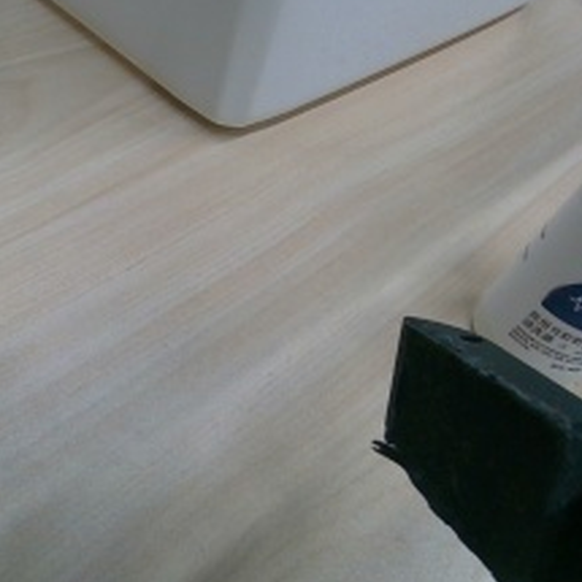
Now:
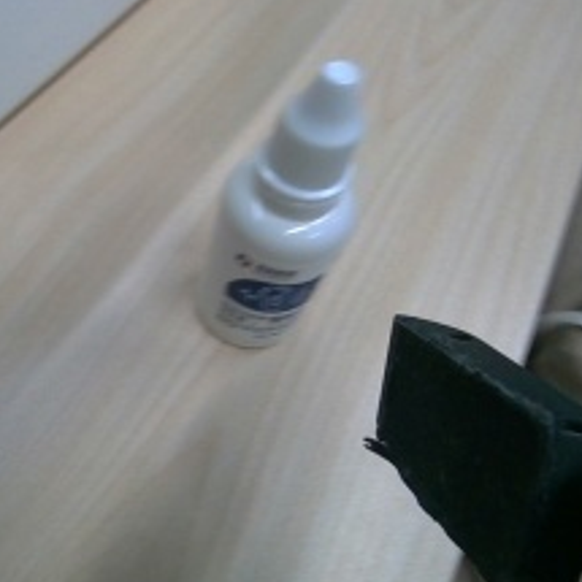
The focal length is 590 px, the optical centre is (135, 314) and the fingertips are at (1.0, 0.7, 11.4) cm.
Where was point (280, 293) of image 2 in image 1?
out of view
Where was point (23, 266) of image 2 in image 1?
[288, 241]
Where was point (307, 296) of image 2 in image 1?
out of view
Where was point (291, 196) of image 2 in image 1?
out of view
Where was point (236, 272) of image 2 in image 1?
[581, 273]
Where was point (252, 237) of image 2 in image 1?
out of view
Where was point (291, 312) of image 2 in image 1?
out of view
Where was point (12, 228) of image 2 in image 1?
[282, 206]
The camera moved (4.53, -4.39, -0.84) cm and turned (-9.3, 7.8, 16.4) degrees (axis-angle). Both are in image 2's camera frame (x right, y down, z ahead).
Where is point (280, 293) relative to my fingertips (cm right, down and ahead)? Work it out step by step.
In image 1: out of view, so can't triangulate
Depth by eye ≈ 14.1 cm
Right of the camera = (x − centre x) × depth ÷ focal length = (280 − 135) × 14.1 ÷ 590 = 3.5 cm
Down from the camera = (y − centre y) × depth ÷ focal length = (293 − 314) × 14.1 ÷ 590 = -0.5 cm
Offset = (right, down, depth) − fingertips = (3.5, -0.5, 14.1) − (1.0, 0.7, 11.4) = (2.5, -1.2, 2.7) cm
Between the fingers? no
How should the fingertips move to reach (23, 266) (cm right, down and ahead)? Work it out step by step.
In image 1: (288, 241)
Lens distortion: small
With the camera's turn undone = (288, 241) rotated by (9.3, -7.8, -16.4) degrees = (169, 115)
Parallax in y = 115 − 266 = -151 px
Pixels from centre = 115 − 314 = -199 px
Depth = (focal length × move down − pixels from centre × move ahead) ÷ parallax = (590 × (-4.39) − (-199) × (-0.84)) ÷ (-151) = (-2590.1 − 167.16) ÷ (-151) = -2757.26 ÷ (-151) = 18.3 cm
Right of the camera = (x − centre x) × depth ÷ focal length = (23 − 135) × 18.3 ÷ 590 = -3.5 cm
Down from the camera = (y − centre y) × depth ÷ focal length = (266 − 314) × 18.3 ÷ 590 = -1.5 cm
Offset = (right, down, depth) − fingertips = (-3.5, -1.5, 18.3) − (1.0, 0.7, 11.4) = (-4.5, -2.2, 6.9) cm
Between the fingers? no
